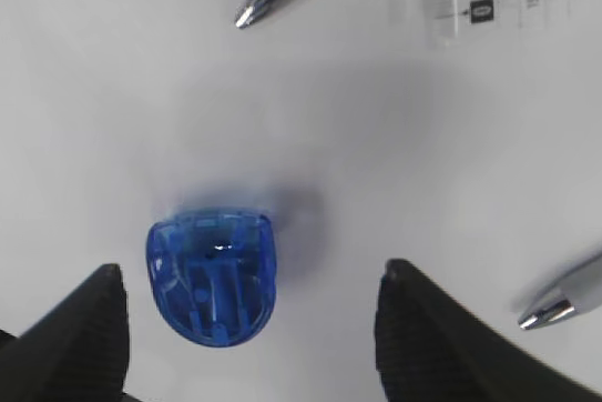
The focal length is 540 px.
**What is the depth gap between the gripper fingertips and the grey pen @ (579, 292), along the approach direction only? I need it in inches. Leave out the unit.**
1.1

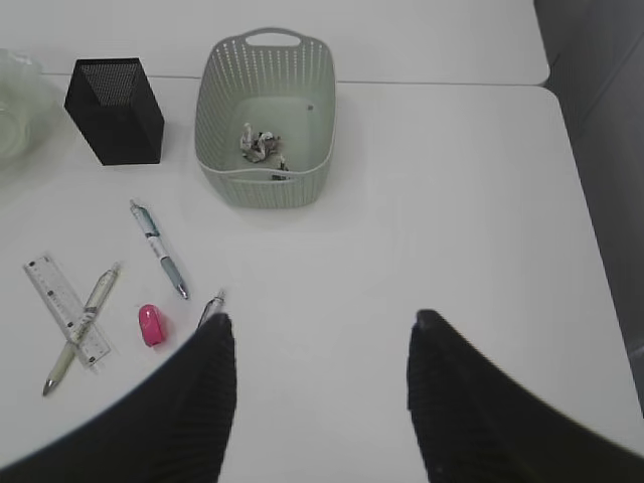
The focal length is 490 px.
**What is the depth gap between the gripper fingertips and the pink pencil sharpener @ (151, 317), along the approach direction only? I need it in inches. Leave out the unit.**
12.6

